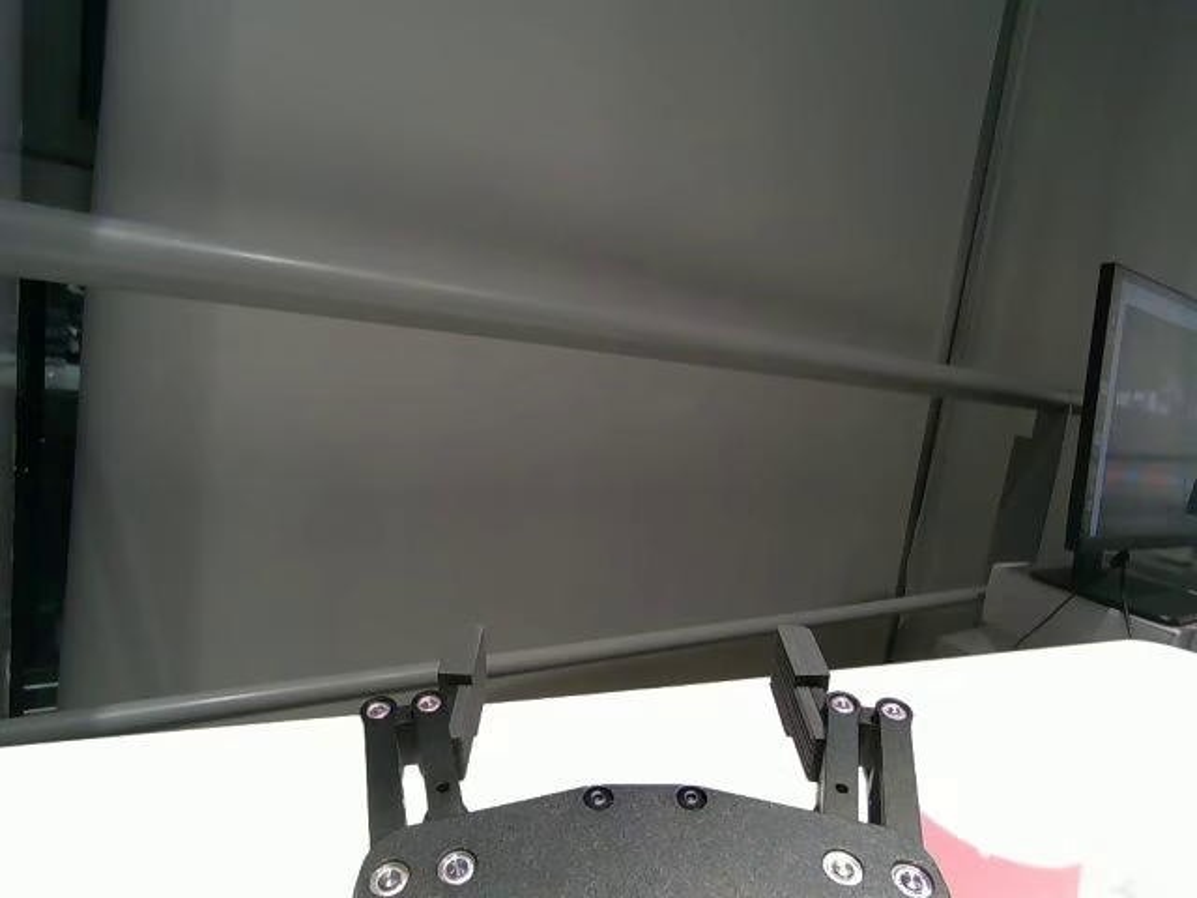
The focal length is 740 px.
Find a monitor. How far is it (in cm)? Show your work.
Position in the image: (1136, 449)
Endpoints: (1132, 272), (1132, 547)
Size in the image = 547 - 272 = 275 px
Physical size ≈ 37.1 cm
Depth = focal length * physical size / size in the image = 740 * 37.1 / 275 = 99.8 cm
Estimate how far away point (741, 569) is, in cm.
117.2
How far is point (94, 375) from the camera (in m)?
0.679
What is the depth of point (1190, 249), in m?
1.909
